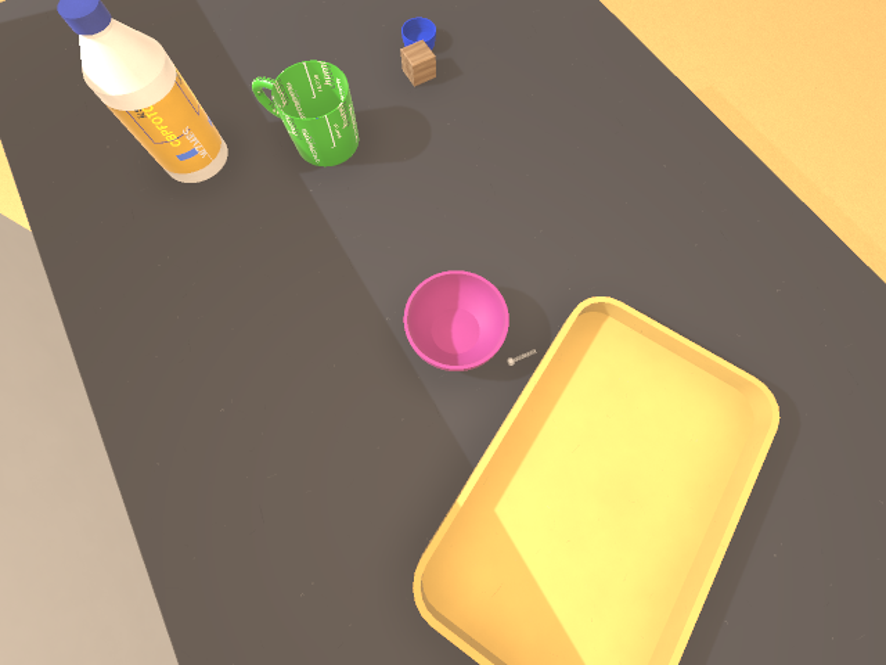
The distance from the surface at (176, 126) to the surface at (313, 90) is 13.9 centimeters.
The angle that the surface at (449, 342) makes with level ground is 0 deg.
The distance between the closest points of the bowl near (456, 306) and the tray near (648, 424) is 3.6 centimeters.
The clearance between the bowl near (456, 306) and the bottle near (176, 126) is 26.7 centimeters.
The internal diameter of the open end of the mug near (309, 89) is 7.1 centimeters.
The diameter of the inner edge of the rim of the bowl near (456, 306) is 8.5 centimeters.
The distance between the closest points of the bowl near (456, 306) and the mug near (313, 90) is 18.1 centimeters.
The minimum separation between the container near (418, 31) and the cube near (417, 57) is 0.9 centimeters.
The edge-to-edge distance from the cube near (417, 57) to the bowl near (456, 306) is 25.6 centimeters.
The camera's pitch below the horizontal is 71 deg.
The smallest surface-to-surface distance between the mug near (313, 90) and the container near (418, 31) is 11.9 centimeters.
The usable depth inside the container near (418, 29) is 1.5 centimeters.
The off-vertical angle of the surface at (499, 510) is 90 deg.
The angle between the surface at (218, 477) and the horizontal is 0 deg.
